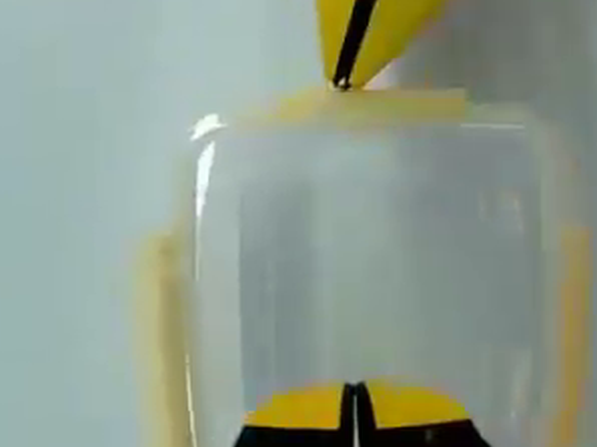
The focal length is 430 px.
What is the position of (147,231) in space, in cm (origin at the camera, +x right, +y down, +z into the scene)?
(-8.2, 0.5, 22.0)

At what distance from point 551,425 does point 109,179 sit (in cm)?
28.6

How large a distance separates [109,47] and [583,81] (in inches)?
11.52

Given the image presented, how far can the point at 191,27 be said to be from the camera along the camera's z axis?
226mm

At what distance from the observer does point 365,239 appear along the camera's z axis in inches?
8.09

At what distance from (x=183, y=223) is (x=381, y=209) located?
0.10m

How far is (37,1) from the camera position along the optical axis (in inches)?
9.68

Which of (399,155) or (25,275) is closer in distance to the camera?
(399,155)

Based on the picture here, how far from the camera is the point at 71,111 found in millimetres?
232

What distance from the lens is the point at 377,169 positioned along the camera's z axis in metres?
0.21

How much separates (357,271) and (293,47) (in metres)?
0.12

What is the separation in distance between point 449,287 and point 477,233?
0.03 metres

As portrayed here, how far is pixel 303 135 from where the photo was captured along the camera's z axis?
21.3 cm

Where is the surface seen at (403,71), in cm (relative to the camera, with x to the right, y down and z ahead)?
(5.5, -8.0, 20.9)

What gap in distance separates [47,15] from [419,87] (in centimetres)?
26.6

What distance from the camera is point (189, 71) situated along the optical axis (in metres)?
0.22

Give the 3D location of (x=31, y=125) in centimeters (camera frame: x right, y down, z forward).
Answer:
(-18.1, -5.9, 23.6)

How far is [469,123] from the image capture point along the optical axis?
0.20 m

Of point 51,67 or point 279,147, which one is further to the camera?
point 51,67

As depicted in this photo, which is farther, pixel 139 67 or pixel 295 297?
pixel 139 67

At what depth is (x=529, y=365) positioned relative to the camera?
19.1 centimetres
